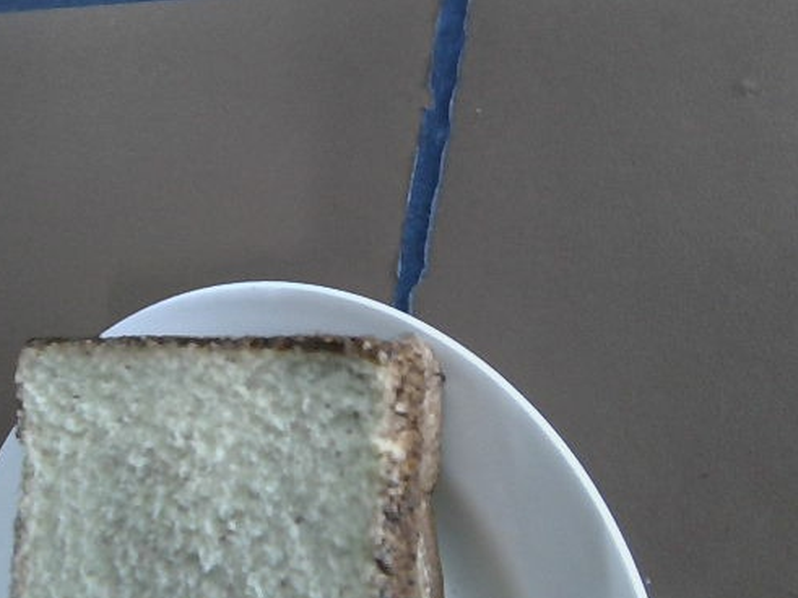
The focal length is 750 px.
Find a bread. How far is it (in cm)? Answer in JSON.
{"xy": [223, 522], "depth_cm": 16.2}
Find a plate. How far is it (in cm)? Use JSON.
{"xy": [545, 590], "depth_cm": 17.4}
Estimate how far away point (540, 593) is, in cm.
17.5
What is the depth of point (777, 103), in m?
0.189
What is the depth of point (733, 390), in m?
0.183
